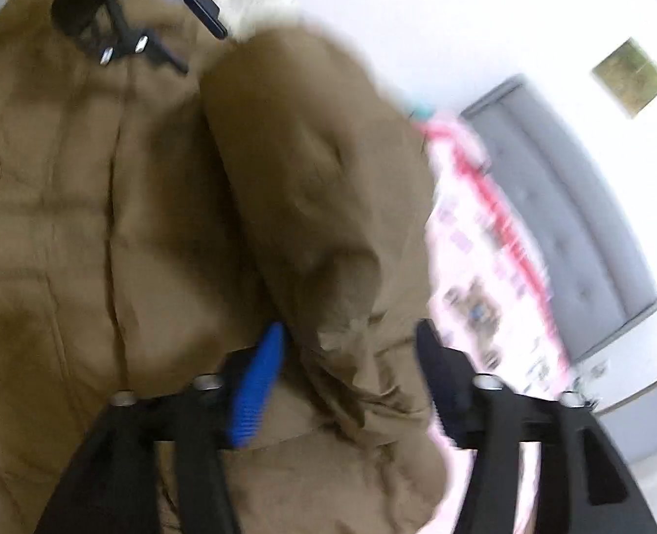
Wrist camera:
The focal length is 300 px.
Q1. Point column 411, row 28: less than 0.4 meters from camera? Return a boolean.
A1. False

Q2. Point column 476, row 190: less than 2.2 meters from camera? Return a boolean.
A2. True

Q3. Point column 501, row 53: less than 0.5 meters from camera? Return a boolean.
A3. False

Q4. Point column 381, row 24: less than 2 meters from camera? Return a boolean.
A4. True

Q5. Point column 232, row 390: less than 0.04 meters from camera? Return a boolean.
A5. False

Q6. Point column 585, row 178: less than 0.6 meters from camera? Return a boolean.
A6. False

